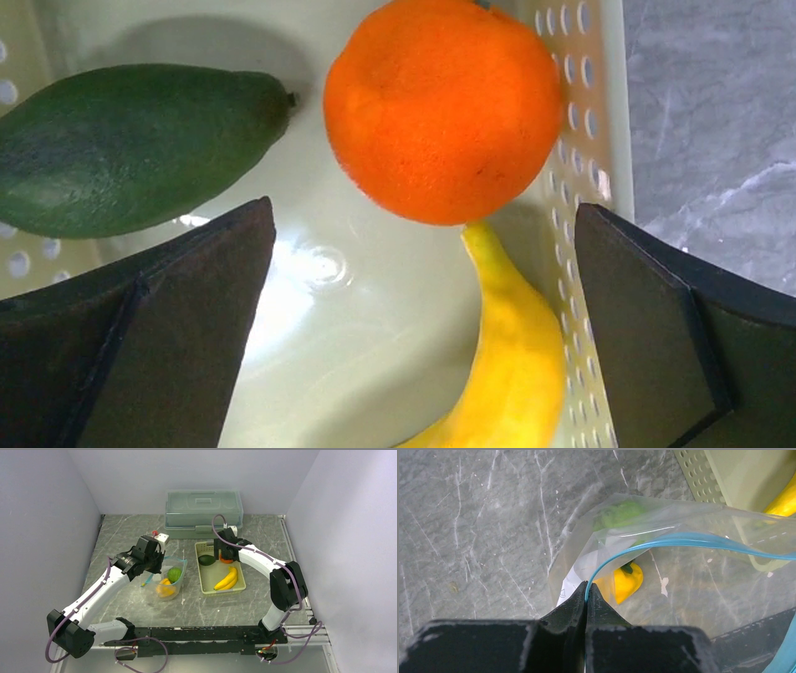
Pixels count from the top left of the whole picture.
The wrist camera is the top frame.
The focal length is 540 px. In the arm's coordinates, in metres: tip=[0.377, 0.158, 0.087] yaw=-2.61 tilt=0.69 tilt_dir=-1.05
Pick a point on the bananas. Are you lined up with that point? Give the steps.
Bananas: at (517, 362)
Going straight down, the gripper lands at: (425, 205)
Error right in the picture ≈ 0.030 m
Error up in the picture ≈ -0.058 m
Picture right, in the arm's axes = (cos(yaw), sin(yaw)) = (cos(-2.61), sin(-2.61)) = (-0.862, -0.507)
Picture up, in the arm's axes = (-sin(yaw), cos(yaw)) = (0.507, -0.862)
Move = error right · picture right + error up · picture up = 0.030 · (-0.862, -0.507) + (-0.058) · (0.507, -0.862) = (-0.055, 0.035) m
Goal = tip + move = (0.377, 0.158) + (-0.055, 0.035) = (0.322, 0.193) m
Distance to move = √((-0.055)² + 0.035²) = 0.065 m
Lined up (within 0.02 m)? 0.065 ≥ 0.02, so no
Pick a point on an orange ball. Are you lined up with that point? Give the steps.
Orange ball: at (443, 106)
Going straight down, the gripper lands at: (425, 205)
Error right in the picture ≈ 0.005 m
Error up in the picture ≈ 0.030 m
Picture right, in the arm's axes = (cos(yaw), sin(yaw)) = (cos(-2.61), sin(-2.61)) = (-0.862, -0.507)
Picture up, in the arm's axes = (-sin(yaw), cos(yaw)) = (0.507, -0.862)
Move = error right · picture right + error up · picture up = 0.005 · (-0.862, -0.507) + 0.030 · (0.507, -0.862) = (0.011, -0.028) m
Goal = tip + move = (0.377, 0.158) + (0.011, -0.028) = (0.388, 0.130) m
Distance to move = √(0.011² + (-0.028)²) = 0.030 m
Lined up (within 0.02 m)? 0.030 ≥ 0.02, so no
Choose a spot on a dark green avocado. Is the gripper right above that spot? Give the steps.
Dark green avocado: at (120, 150)
Going straight down, the gripper lands at: (425, 205)
Error right in the picture ≈ -0.093 m
Error up in the picture ≈ 0.015 m
Picture right, in the arm's axes = (cos(yaw), sin(yaw)) = (cos(-2.61), sin(-2.61)) = (-0.862, -0.507)
Picture up, in the arm's axes = (-sin(yaw), cos(yaw)) = (0.507, -0.862)
Move = error right · picture right + error up · picture up = -0.093 · (-0.862, -0.507) + 0.015 · (0.507, -0.862) = (0.088, 0.034) m
Goal = tip + move = (0.377, 0.158) + (0.088, 0.034) = (0.465, 0.192) m
Distance to move = √(0.088² + 0.034²) = 0.094 m
Lined up (within 0.02 m)? 0.094 ≥ 0.02, so no
